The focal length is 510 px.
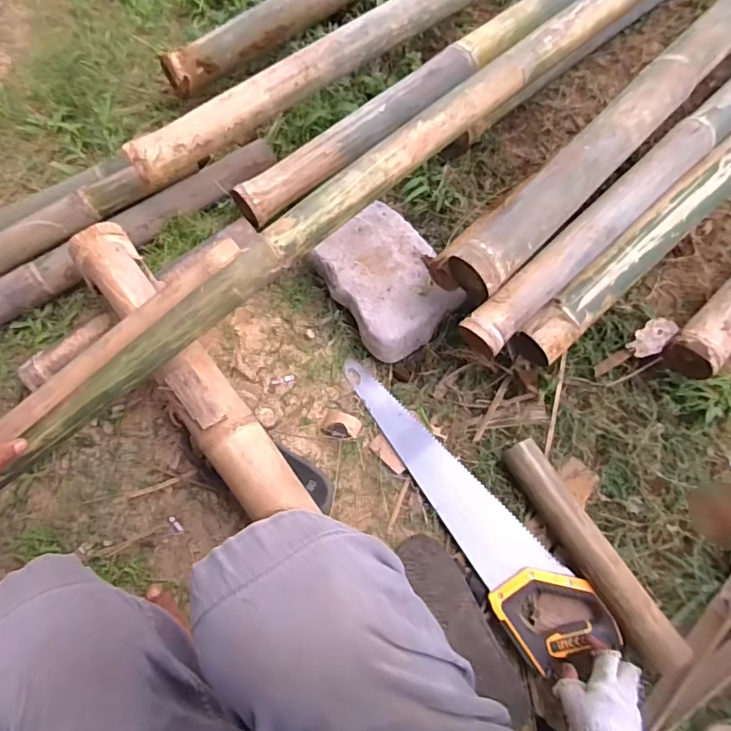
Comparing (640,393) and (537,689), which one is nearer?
(537,689)

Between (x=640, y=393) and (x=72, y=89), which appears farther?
(x=72, y=89)

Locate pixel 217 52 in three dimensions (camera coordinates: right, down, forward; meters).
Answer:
(-0.295, -0.622, 1.019)

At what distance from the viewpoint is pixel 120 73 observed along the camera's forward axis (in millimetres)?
1124

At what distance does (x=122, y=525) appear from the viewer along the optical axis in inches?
32.83

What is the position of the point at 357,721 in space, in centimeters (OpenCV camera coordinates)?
(-0.5, 19.9, 28.7)

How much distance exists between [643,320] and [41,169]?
46.96 inches

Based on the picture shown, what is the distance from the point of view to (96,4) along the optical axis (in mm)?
1193

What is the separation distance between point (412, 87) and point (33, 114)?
81.4cm

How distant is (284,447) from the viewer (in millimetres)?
841

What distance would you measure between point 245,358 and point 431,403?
0.338 metres

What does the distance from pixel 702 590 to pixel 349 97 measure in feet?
3.517

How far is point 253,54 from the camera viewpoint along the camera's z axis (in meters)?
1.069

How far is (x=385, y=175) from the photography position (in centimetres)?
75.1

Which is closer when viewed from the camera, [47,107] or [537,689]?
[537,689]

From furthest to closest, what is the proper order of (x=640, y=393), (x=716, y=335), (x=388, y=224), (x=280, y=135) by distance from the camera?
(x=280, y=135) → (x=388, y=224) → (x=640, y=393) → (x=716, y=335)

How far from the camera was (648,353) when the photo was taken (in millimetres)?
819

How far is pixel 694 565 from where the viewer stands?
74.4cm

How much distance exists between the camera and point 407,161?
76.0 centimetres

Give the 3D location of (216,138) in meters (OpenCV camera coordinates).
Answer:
(-0.255, -0.388, 0.878)

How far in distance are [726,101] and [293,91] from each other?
71.3cm

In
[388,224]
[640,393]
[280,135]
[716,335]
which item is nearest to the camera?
[716,335]

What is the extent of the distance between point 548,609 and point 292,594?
635mm
